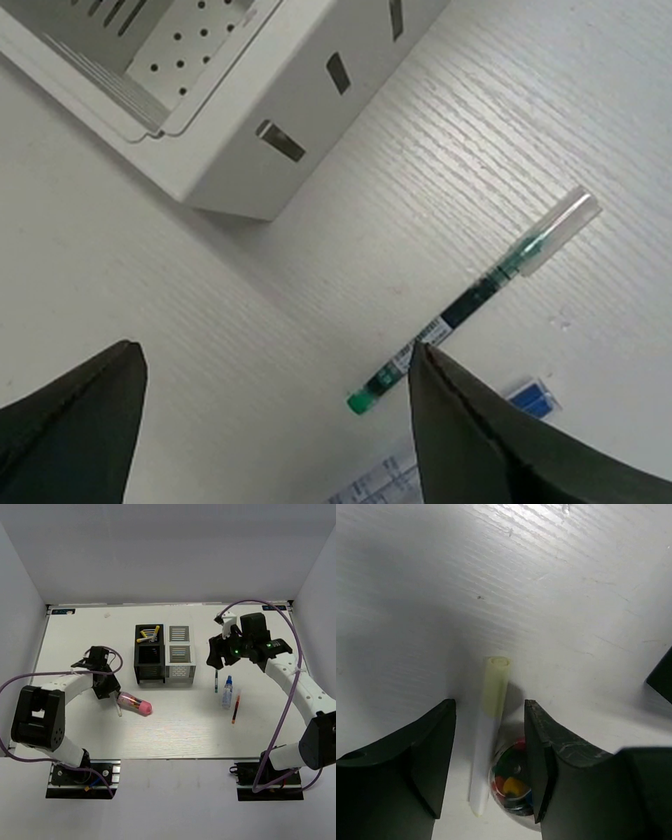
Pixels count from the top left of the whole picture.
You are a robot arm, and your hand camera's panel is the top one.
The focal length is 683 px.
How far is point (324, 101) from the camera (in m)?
0.247
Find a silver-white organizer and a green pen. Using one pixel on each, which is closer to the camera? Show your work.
Silver-white organizer: at (269, 47), depth ≈ 19.0 cm
Green pen: at (476, 297), depth ≈ 30.2 cm
Depths: 19.0 < 30.2
Closer to the camera: silver-white organizer
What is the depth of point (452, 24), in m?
0.305
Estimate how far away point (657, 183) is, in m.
0.292
